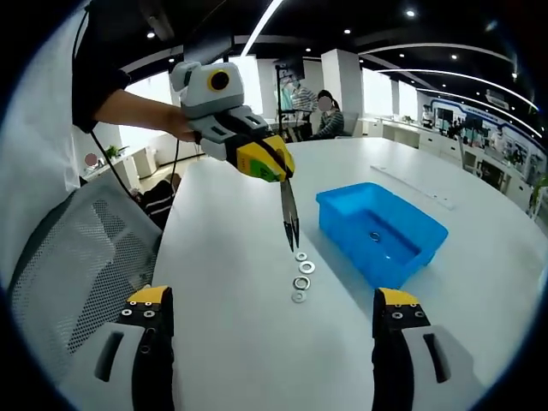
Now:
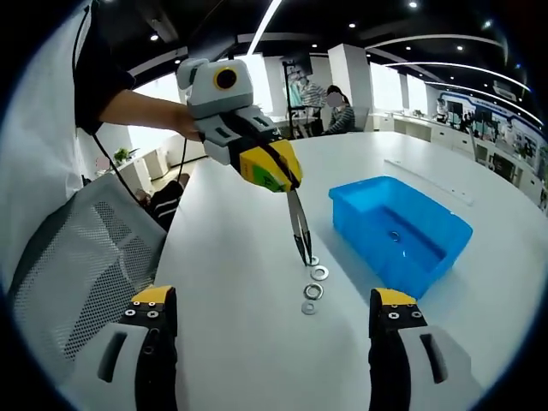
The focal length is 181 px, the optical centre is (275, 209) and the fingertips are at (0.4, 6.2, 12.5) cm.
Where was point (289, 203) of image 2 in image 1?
[282, 193]
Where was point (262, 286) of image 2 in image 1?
[254, 279]
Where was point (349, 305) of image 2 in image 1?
[334, 296]
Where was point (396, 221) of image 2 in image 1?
[378, 223]
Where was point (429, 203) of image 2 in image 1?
[408, 207]
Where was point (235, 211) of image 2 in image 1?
[226, 211]
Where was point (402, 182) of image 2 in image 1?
[384, 189]
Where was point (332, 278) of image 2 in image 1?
[318, 272]
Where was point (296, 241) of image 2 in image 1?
[285, 228]
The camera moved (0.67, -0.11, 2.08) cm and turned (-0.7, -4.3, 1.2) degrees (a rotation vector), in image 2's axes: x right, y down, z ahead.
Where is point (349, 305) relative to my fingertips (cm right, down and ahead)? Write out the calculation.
In image 1: (334, 296)
Lens distortion: too large to triangulate
Estimated depth: about 14.0 cm
Right of the camera: about 6.9 cm
Down from the camera: about 8.9 cm
From the fingertips = (right, down, depth) - fingertips = (6.9, 8.9, 14.0) - (0.4, 6.2, 12.5) = (6.5, 2.7, 1.5) cm
Would the fingertips close on that exact spot? no
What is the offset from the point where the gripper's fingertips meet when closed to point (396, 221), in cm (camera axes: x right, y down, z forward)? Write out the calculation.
In image 1: (378, 223)
Lens distortion: too large to triangulate
Estimated depth: about 22.3 cm
Right of the camera: about 17.9 cm
Down from the camera: about 1.8 cm
From the fingertips = (right, down, depth) - fingertips = (17.9, 1.8, 22.3) - (0.4, 6.2, 12.5) = (17.5, -4.4, 9.8) cm
Would the fingertips close on that exact spot? no
